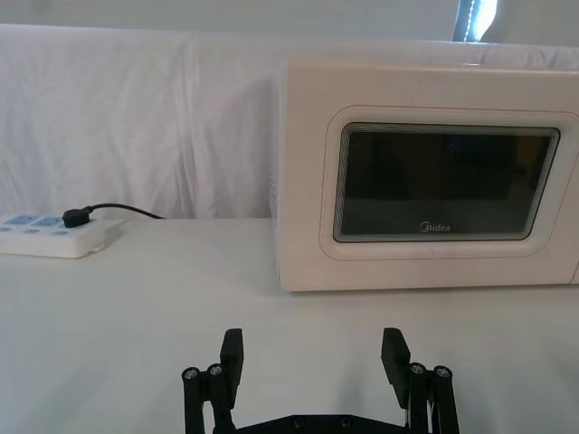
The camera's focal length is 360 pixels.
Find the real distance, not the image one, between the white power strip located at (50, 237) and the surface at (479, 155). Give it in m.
approx 0.526 m
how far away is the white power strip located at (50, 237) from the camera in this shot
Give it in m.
0.468 m.
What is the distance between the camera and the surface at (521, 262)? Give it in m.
Approximately 0.411 m.
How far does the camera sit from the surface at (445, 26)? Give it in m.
It's about 0.843 m away.
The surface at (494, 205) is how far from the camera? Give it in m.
It's about 0.387 m away.
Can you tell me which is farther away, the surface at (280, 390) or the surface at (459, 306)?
The surface at (459, 306), it's more distant.
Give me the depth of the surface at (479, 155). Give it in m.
Approximately 0.361 m.
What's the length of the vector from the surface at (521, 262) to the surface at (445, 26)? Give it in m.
approx 0.671 m
